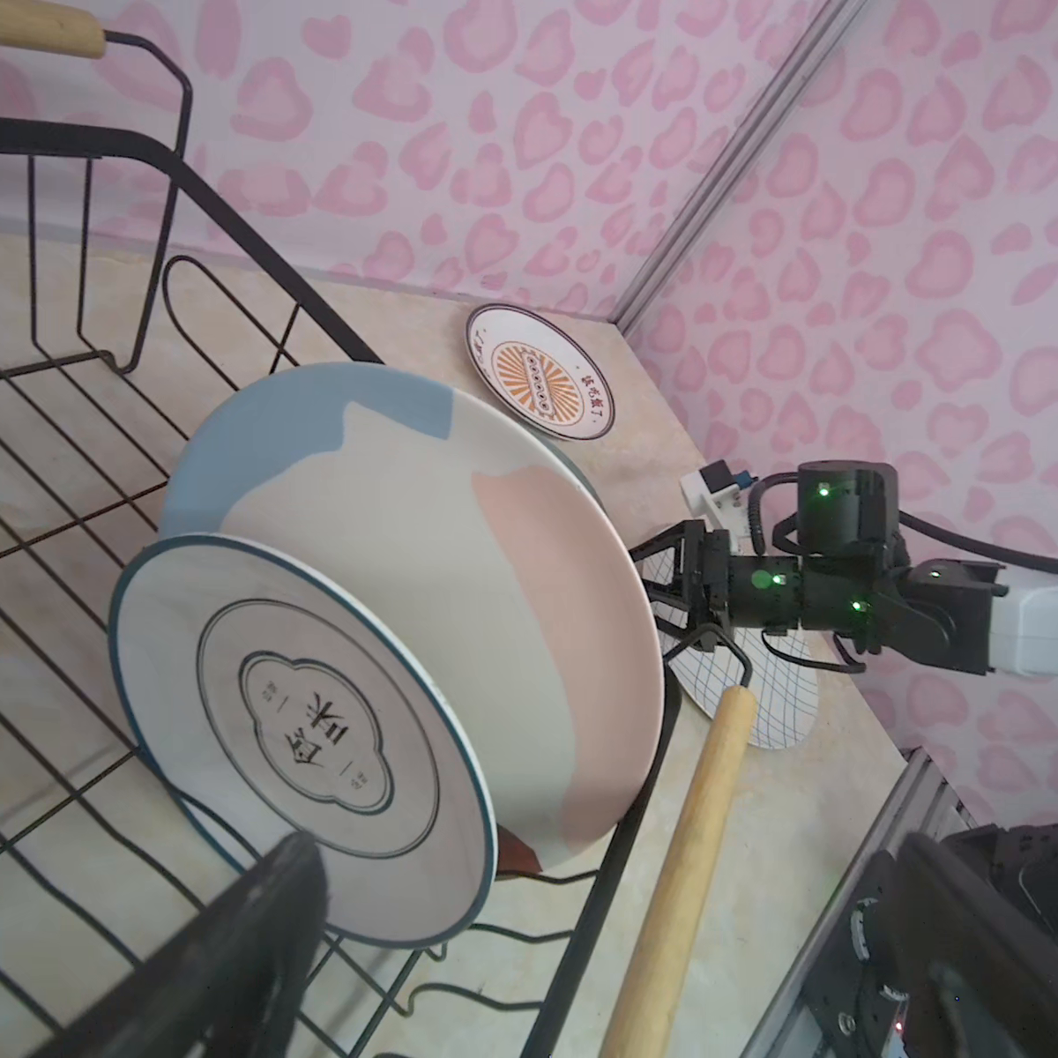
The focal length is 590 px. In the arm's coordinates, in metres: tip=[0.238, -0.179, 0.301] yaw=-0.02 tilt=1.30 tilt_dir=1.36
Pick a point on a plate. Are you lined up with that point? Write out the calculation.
Plate: at (292, 718)
Where the gripper would land, going straight down: (228, 1056)
Gap right in the image ≈ -0.033 m, after correcting for the viewing angle (in raw pixels, the point is right of the landing spot)
Gap up in the image ≈ 0.096 m
Image right, in the arm's axes = (cos(yaw), sin(yaw)) = (cos(-0.02), sin(-0.02)) = (1.000, -0.020)
Image up, in the arm's axes = (-sin(yaw), cos(yaw)) = (0.020, 1.000)
Move = gap right * image right + gap up * image up = -0.033 * (1.000, -0.020) + 0.096 * (0.020, 1.000) = (-0.031, 0.097) m
Goal = tip + move = (0.238, -0.179) + (-0.031, 0.097) = (0.207, -0.082) m
Length of the move = sqrt((-0.031)^2 + 0.097^2) = 0.102 m
Lined up (within 0.02 m)? 0.102 >= 0.02, so no
